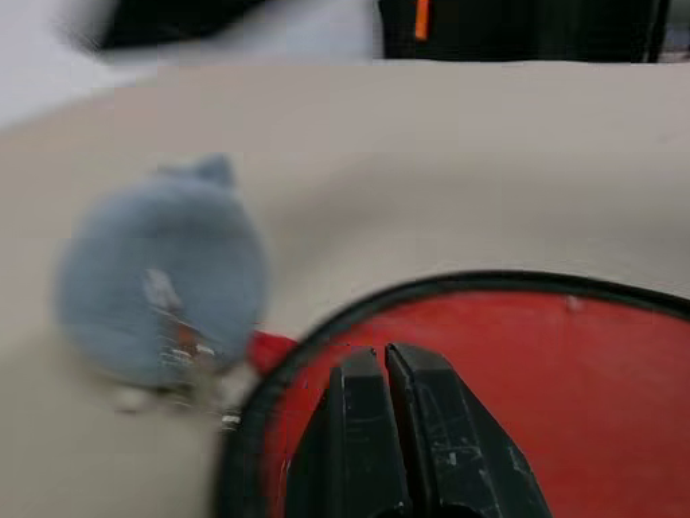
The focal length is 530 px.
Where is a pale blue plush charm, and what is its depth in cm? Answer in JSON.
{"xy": [166, 248], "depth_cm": 18.3}
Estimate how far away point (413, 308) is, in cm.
21.1
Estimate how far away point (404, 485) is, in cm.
6.2
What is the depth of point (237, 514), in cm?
14.1
